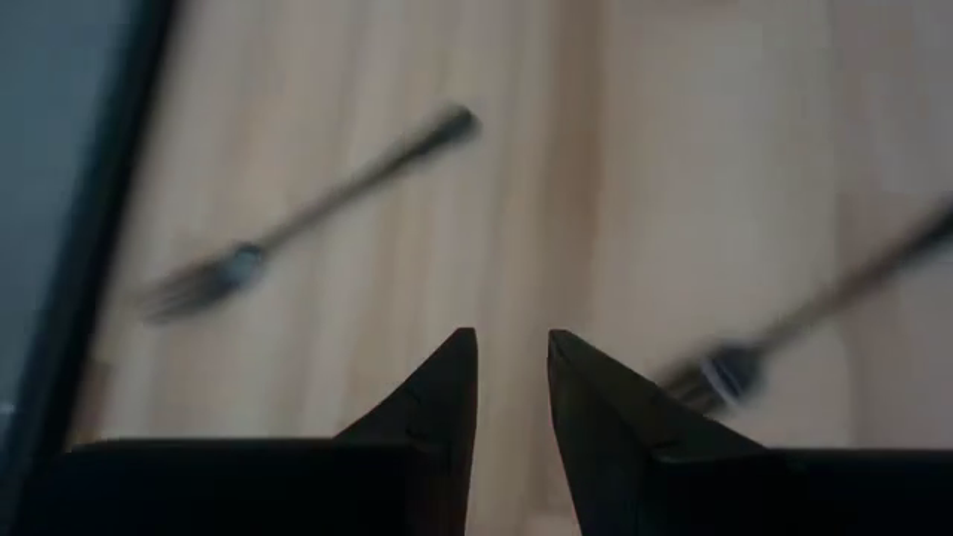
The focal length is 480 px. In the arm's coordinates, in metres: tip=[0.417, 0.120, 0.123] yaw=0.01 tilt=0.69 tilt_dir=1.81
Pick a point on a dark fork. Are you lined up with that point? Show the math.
Dark fork: at (194, 289)
Spot straight below the gripper: (553, 394)
Gap right in the image ≈ -0.191 m
Gap up in the image ≈ 0.058 m
Image right, in the arm's axes = (cos(yaw), sin(yaw)) = (cos(0.01), sin(0.01)) = (1.000, 0.010)
Image up, in the arm's axes = (-sin(yaw), cos(yaw)) = (-0.010, 1.000)
Move = gap right * image right + gap up * image up = -0.191 * (1.000, 0.010) + 0.058 * (-0.010, 1.000) = (-0.192, 0.056) m
Target = tip + move = (0.417, 0.120) + (-0.192, 0.056) = (0.225, 0.176) m
Distance to move = sqrt((-0.192)^2 + 0.056^2) = 0.200 m
Lined up (within 0.02 m)? 0.200 >= 0.02, so no
